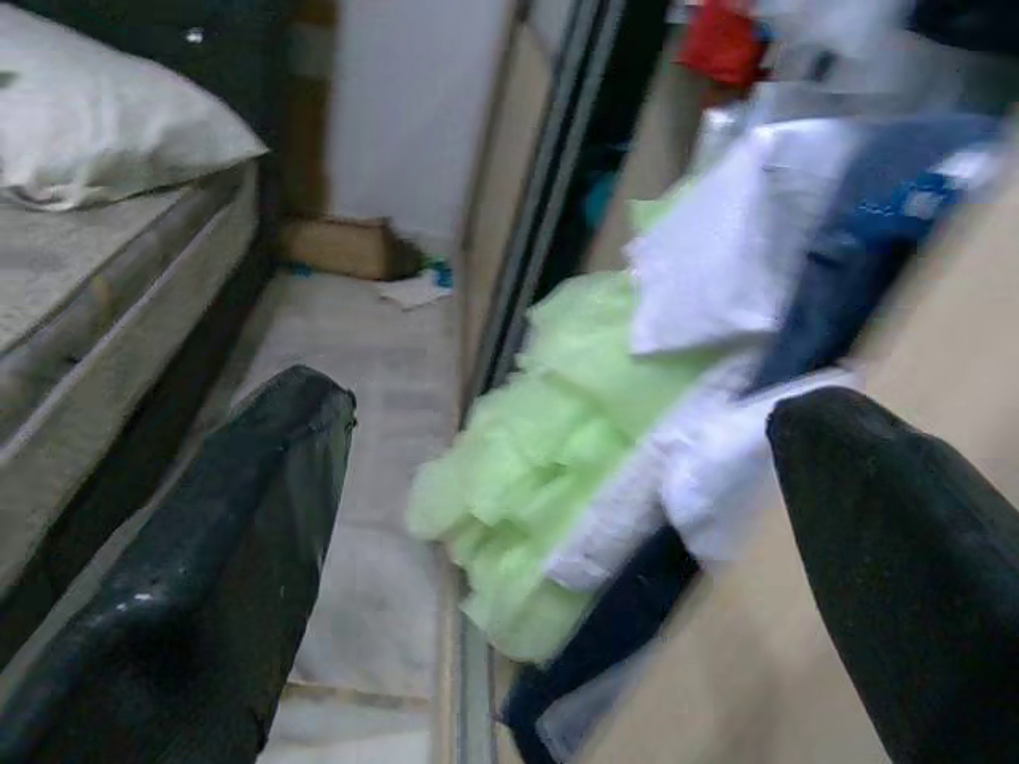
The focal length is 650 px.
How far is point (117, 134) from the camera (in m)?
0.899
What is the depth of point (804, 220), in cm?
49.3
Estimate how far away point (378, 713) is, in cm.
84.6
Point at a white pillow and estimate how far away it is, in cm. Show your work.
Position in the image: (717, 269)
Opposite edges: (673, 351), (775, 124)
Span in the image = √((775 − 673)² + (351 − 124)²) = 249 px
Physical span ≈ 19.2 cm
Depth = focal length × physical span ÷ span in the image = 650 × 19.2 ÷ 249 = 50.1 cm
